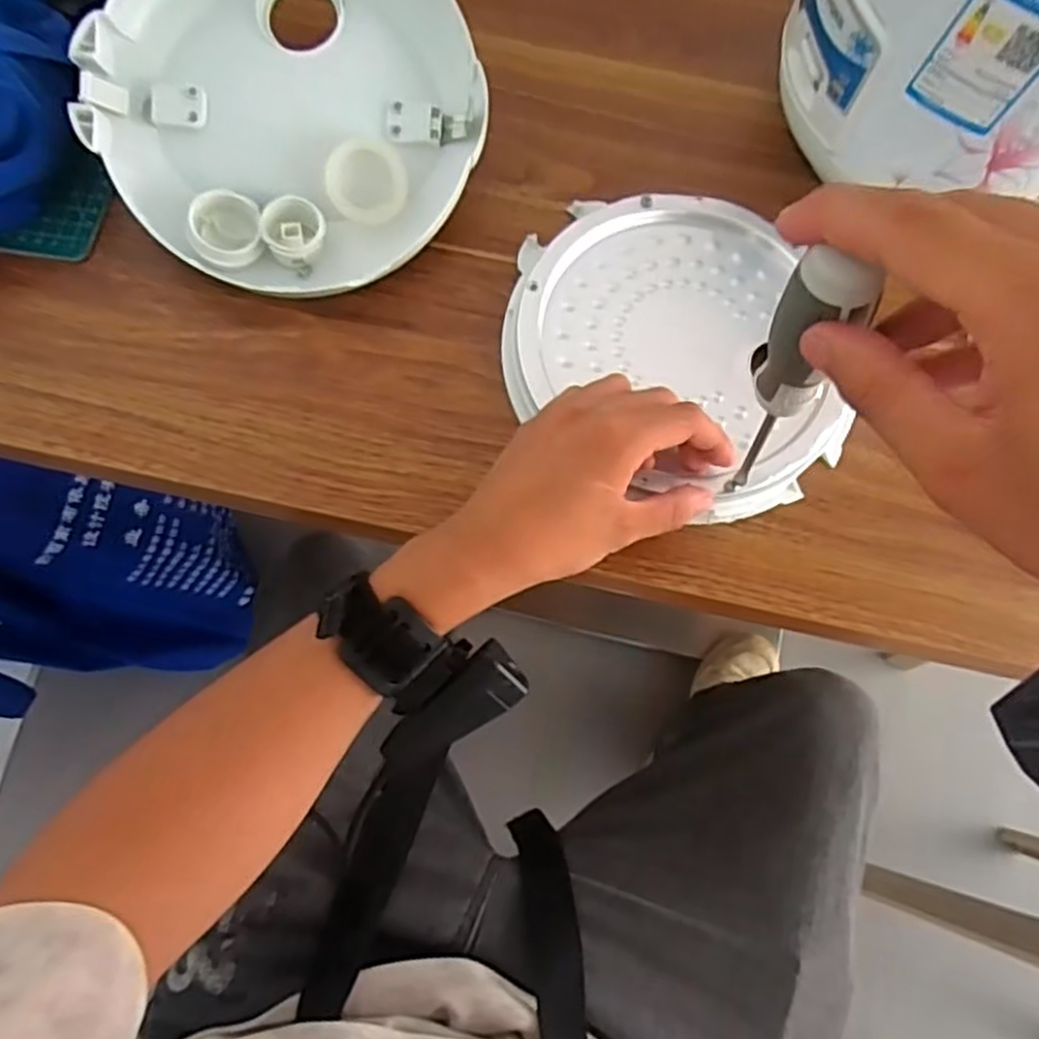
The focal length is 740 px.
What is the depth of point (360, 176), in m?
0.422
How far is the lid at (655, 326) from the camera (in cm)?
41.5
